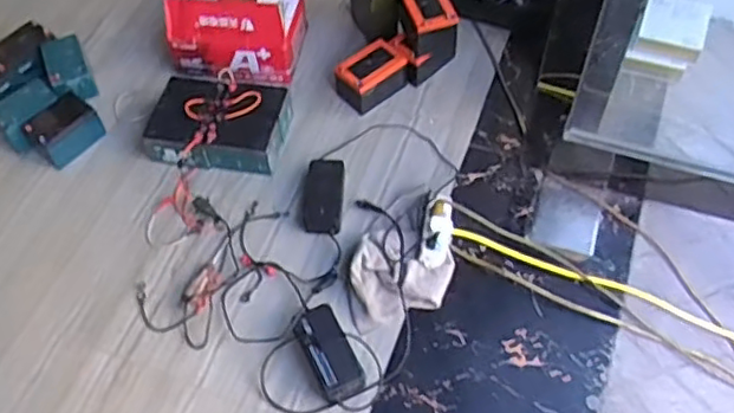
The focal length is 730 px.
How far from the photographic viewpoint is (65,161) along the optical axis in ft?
5.431

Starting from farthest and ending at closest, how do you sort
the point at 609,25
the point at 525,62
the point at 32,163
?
the point at 525,62 → the point at 32,163 → the point at 609,25

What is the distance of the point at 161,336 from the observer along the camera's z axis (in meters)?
1.415

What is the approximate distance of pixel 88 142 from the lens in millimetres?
1679

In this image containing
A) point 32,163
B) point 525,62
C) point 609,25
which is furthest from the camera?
point 525,62

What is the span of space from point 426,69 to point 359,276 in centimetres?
57.8

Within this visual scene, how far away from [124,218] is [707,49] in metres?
1.448

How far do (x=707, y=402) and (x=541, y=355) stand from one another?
338 mm

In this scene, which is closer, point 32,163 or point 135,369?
point 135,369

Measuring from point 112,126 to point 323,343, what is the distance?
2.562ft

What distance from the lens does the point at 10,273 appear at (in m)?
1.494

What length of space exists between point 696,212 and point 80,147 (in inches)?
55.60

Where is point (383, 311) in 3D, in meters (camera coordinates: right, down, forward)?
(0.031, 0.206, 1.431)

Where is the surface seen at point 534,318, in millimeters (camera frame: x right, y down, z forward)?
(329, 221, 1460)

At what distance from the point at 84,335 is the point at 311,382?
0.462 meters

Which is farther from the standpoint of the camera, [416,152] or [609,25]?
[416,152]

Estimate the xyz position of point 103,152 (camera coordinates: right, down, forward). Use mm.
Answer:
(-621, -128, 1673)

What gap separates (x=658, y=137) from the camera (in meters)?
1.746

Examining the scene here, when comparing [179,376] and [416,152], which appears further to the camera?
[416,152]

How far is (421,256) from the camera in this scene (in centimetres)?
148.1

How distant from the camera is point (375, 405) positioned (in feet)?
4.415

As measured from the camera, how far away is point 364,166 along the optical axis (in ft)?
5.334

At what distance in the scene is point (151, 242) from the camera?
5.019 ft
